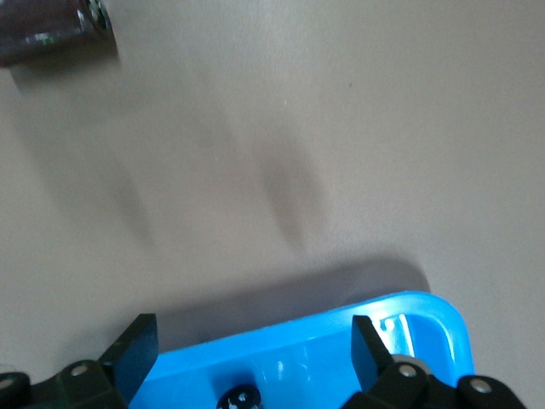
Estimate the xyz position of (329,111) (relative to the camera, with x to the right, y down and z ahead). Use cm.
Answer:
(3.2, -5.8, 19.6)

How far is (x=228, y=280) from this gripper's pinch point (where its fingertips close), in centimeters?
5.8

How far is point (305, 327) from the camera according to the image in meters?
0.189

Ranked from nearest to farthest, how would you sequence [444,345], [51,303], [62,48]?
[62,48] < [444,345] < [51,303]

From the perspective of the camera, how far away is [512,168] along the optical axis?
20.4 cm

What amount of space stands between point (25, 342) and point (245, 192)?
0.184 m

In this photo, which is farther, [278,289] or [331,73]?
[278,289]

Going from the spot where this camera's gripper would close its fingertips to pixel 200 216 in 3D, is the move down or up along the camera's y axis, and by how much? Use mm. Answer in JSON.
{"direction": "up", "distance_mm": 57}

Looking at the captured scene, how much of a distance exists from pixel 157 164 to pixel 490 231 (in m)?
0.215

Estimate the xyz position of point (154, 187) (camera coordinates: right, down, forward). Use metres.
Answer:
(-0.075, -0.013, 0.204)

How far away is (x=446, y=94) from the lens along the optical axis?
0.639 feet

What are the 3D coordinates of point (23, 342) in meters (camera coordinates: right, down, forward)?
(-0.172, 0.092, 0.224)

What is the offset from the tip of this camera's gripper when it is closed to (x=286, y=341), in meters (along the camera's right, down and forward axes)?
(0.017, 0.015, 0.026)

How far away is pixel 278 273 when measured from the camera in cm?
21.6

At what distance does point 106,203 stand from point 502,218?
0.252 meters

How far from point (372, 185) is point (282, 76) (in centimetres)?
8.5

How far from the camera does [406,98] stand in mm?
195

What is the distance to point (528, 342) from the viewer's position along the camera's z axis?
22.9 centimetres

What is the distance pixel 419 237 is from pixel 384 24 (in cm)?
13.0

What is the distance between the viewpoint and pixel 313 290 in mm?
219

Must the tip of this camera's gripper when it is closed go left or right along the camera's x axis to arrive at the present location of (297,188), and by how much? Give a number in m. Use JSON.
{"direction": "right", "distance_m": 0.024}

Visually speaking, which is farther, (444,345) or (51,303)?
(51,303)

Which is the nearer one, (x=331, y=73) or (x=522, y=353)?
(x=331, y=73)

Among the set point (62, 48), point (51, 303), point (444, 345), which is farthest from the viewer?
point (51, 303)

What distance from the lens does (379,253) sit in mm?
214

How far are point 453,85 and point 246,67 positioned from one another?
0.122 m

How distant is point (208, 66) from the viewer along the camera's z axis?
19.0 cm
